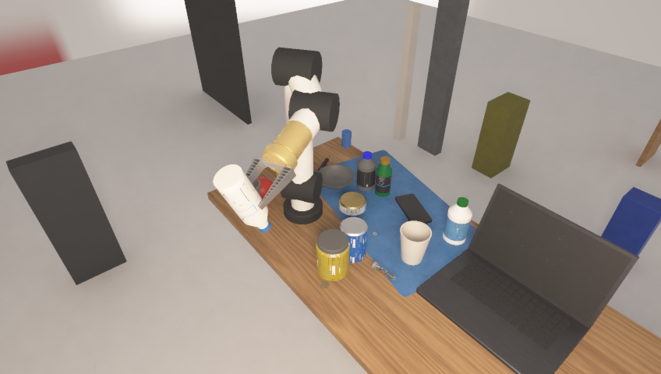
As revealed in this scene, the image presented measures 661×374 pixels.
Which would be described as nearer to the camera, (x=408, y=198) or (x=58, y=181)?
(x=408, y=198)

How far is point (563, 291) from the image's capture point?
3.260 feet

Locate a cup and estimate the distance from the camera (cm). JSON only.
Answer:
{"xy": [411, 248], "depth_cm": 108.5}

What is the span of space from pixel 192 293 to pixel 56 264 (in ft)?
2.62

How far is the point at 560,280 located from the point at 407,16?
2.12 meters

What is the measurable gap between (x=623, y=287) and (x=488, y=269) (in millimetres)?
1459

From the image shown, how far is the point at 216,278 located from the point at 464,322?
1.47 metres

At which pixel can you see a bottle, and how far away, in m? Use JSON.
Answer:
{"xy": [457, 222], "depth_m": 1.142}

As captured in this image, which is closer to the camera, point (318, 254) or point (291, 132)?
point (291, 132)

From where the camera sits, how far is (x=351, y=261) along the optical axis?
1133mm

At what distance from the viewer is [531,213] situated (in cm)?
102.7

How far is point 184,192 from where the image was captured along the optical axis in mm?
2699

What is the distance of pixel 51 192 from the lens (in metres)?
1.81

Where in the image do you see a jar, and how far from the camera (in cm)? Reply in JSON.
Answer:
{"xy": [333, 255], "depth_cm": 103.0}

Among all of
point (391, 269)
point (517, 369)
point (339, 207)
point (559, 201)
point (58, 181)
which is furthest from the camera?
point (559, 201)

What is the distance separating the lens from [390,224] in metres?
1.26

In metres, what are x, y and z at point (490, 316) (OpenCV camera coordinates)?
(0.381, 0.309, 0.990)

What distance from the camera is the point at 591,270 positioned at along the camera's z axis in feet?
3.10

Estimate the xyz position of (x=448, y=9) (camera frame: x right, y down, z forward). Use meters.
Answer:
(0.698, -1.048, 2.459)

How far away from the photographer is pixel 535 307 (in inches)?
39.77
